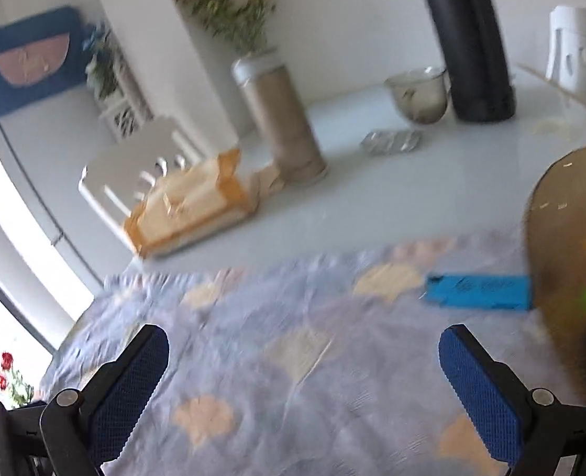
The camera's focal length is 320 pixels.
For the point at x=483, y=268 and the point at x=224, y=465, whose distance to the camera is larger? The point at x=483, y=268.
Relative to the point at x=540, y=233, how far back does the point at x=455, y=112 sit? 307 millimeters.
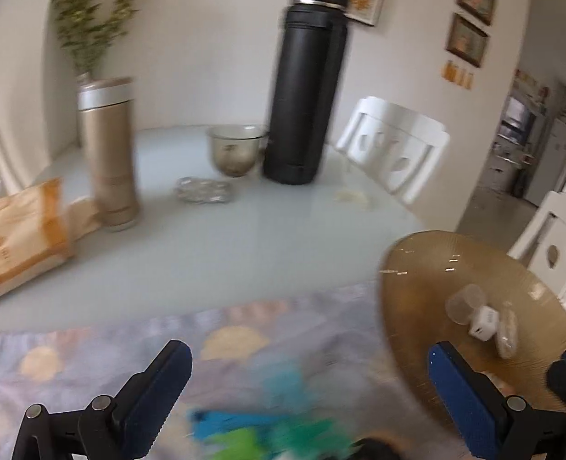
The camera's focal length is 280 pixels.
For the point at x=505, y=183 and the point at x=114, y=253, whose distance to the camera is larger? The point at x=505, y=183.
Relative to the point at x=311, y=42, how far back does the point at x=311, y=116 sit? 66 millimeters.
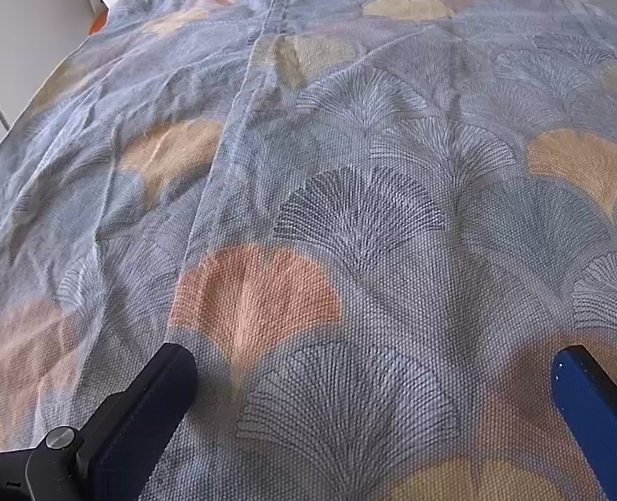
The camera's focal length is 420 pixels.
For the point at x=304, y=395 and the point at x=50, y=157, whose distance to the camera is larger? The point at x=50, y=157.
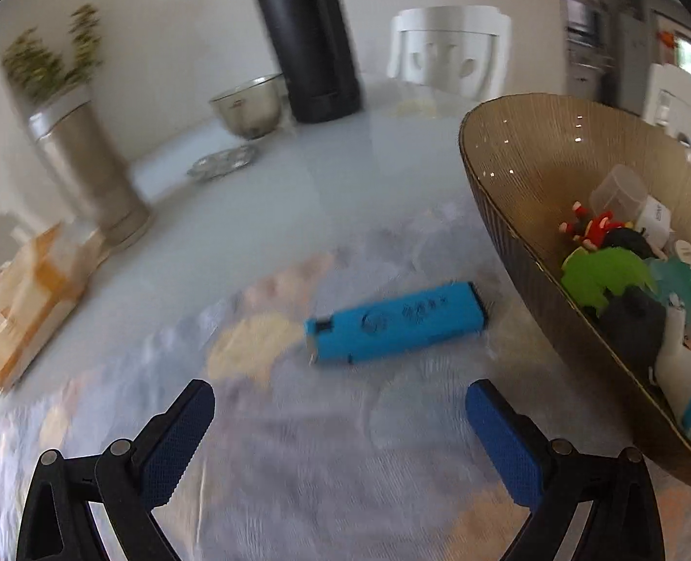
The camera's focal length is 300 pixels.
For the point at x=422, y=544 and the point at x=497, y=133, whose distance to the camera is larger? The point at x=497, y=133.
